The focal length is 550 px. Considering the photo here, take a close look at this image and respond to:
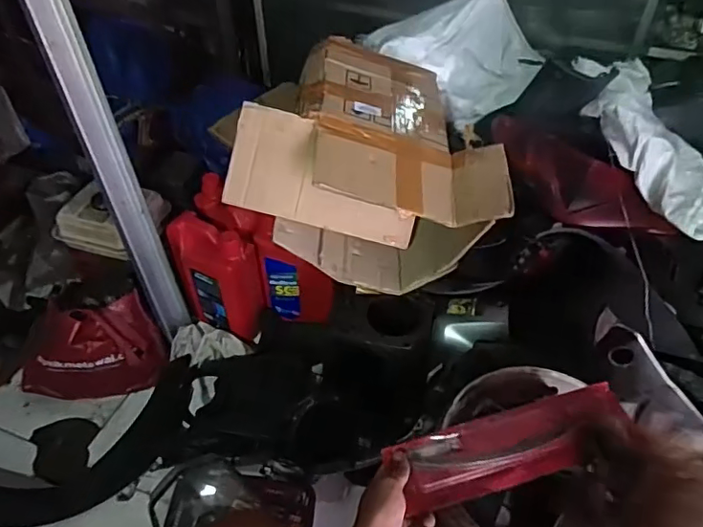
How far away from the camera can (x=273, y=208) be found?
91.4 centimetres

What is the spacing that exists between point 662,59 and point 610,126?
1.293ft

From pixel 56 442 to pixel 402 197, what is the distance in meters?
1.009

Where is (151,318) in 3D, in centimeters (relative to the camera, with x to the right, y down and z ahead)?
(-48.5, 13.3, 132.7)

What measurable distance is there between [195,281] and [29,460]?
547 millimetres

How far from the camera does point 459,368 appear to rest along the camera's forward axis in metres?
1.130

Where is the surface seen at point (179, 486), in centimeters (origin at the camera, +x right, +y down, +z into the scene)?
(-34.1, 44.1, 106.7)

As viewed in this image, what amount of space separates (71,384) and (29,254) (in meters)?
0.514

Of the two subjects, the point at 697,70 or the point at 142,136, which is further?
the point at 142,136

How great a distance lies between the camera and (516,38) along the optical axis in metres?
1.329

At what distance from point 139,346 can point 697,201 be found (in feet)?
3.920

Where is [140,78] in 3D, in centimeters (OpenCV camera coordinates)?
(-65.1, -56.7, 172.1)

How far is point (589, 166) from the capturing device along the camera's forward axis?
3.411ft

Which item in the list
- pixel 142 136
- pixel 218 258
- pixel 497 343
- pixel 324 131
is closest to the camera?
pixel 324 131

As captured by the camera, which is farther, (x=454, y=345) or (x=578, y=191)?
(x=454, y=345)

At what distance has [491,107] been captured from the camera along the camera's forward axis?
1.294 metres

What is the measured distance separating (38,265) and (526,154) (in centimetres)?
134.8

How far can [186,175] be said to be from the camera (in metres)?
1.467

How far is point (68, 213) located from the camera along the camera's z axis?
4.371ft

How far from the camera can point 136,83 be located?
1708mm

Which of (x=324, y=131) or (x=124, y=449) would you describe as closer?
(x=324, y=131)

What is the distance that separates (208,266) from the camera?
1.279 metres

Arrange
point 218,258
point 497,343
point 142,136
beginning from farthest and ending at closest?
point 142,136
point 218,258
point 497,343
